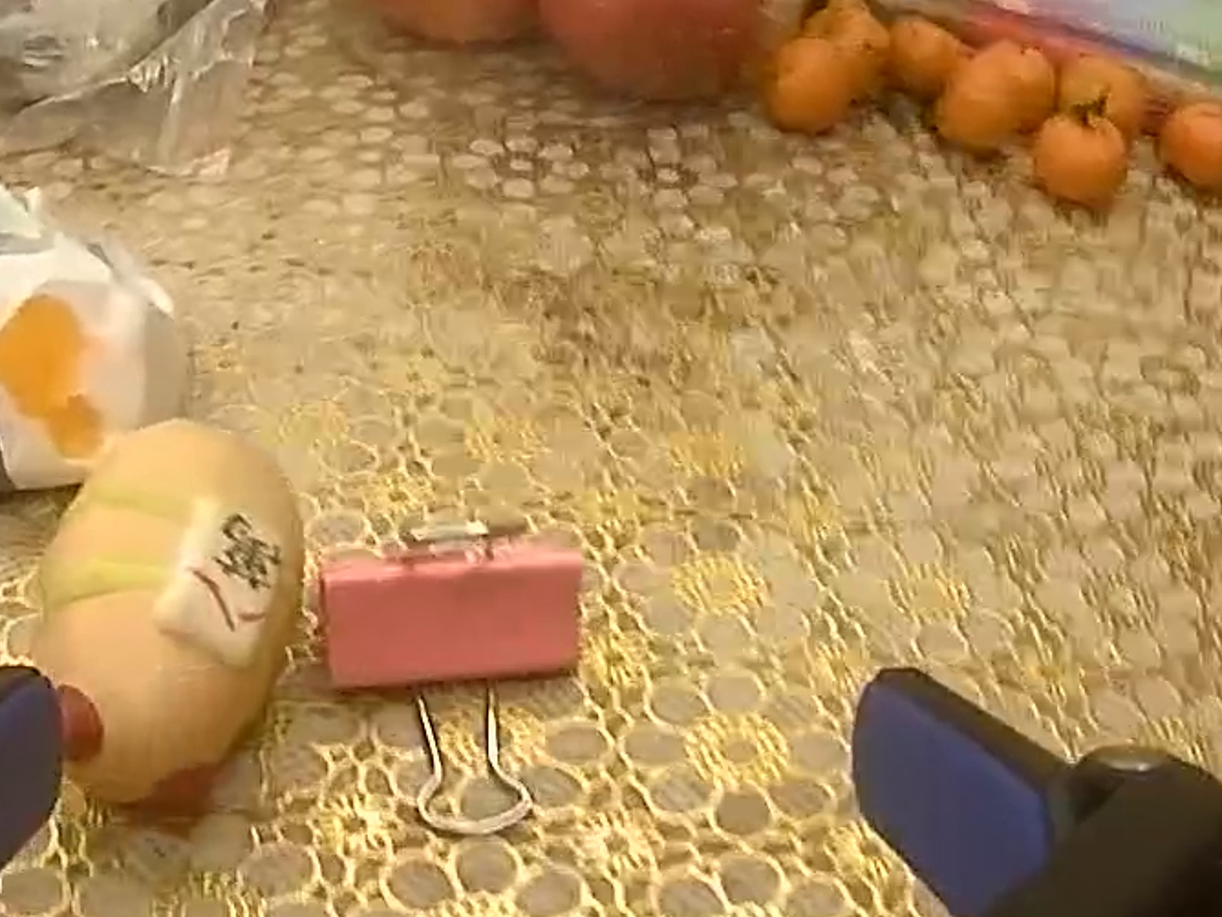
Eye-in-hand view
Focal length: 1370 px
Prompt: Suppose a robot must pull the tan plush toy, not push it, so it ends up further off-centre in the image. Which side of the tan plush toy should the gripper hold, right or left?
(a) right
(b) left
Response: b

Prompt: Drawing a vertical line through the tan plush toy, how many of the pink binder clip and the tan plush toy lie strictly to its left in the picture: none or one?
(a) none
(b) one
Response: a

